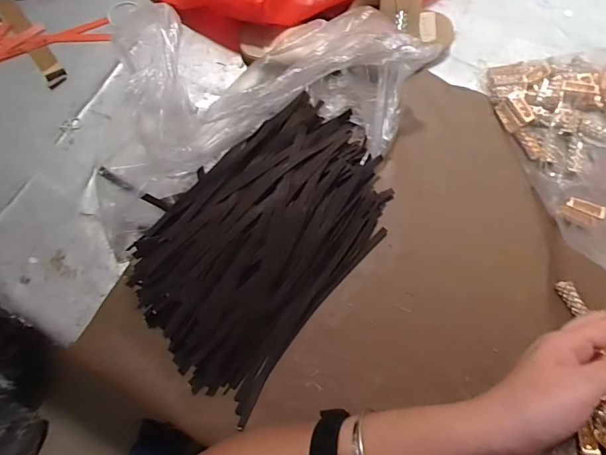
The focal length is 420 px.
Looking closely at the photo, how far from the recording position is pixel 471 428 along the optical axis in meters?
0.281

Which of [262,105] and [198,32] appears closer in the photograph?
[262,105]

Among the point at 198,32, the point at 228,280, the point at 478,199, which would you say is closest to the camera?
the point at 228,280

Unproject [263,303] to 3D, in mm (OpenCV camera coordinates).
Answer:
(-35, 68, 376)

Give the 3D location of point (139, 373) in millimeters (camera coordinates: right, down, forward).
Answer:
(-152, 136, 392)

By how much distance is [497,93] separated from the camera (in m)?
0.473

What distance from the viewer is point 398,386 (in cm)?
39.2

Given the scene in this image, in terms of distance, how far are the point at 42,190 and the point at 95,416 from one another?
0.871m

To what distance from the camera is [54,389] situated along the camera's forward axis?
1.044 m

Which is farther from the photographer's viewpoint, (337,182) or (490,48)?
(490,48)

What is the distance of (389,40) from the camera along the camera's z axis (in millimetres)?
392

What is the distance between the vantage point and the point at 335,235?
0.407 meters

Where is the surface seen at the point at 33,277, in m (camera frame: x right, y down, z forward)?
(-0.263, 0.049, 0.412)

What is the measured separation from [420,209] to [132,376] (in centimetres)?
32.8

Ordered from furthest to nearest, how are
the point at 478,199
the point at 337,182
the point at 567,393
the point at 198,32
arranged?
the point at 198,32
the point at 478,199
the point at 337,182
the point at 567,393

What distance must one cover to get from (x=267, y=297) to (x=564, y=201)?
328mm

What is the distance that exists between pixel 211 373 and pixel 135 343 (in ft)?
0.268

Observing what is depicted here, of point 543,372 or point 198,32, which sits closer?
point 543,372

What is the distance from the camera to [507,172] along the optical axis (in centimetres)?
45.7

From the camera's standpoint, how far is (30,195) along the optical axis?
0.435 m

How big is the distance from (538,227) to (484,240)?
0.185ft

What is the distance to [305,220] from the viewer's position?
1.272 ft

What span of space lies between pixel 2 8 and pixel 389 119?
44.6 cm
